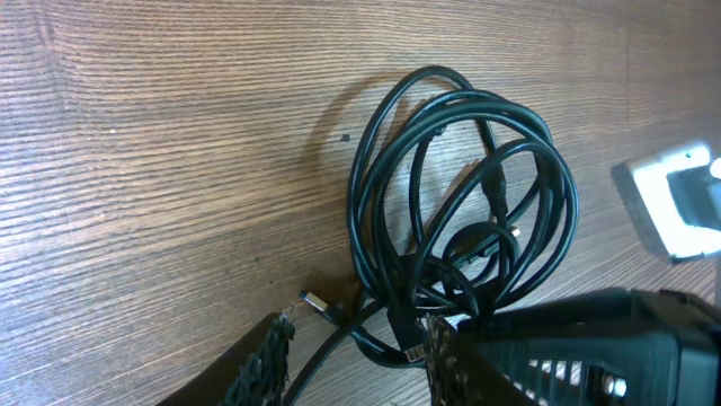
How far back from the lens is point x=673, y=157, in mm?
It's 121 millimeters away.
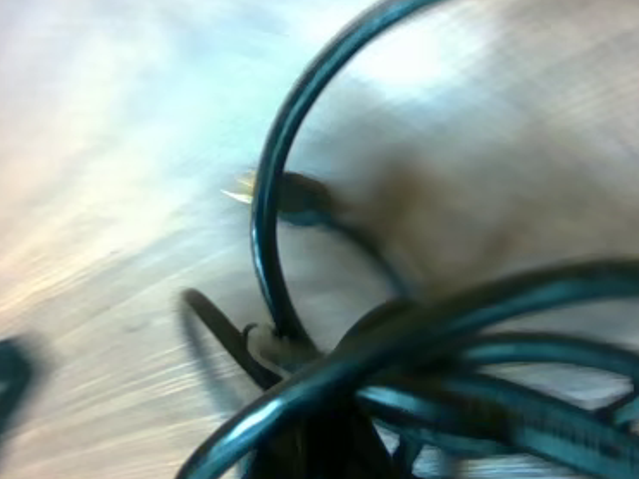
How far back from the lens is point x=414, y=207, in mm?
It's 169 millimeters away.
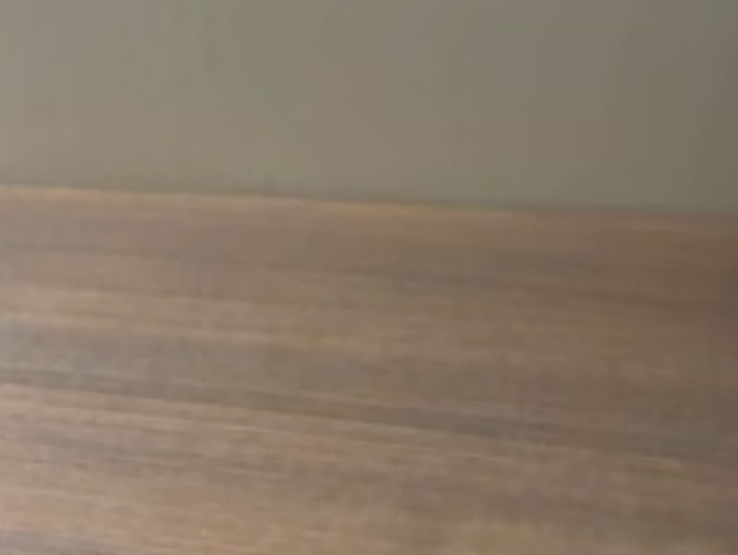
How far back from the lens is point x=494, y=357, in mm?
It's 478 millimeters away.
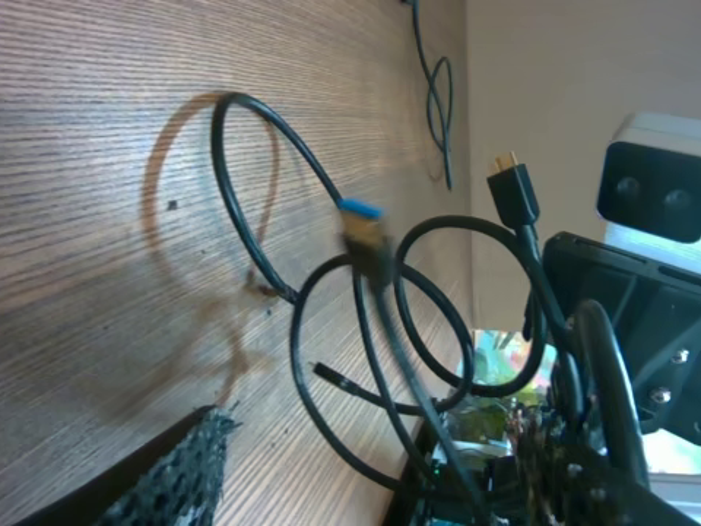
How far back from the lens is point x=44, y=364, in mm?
It's 157 millimeters away.
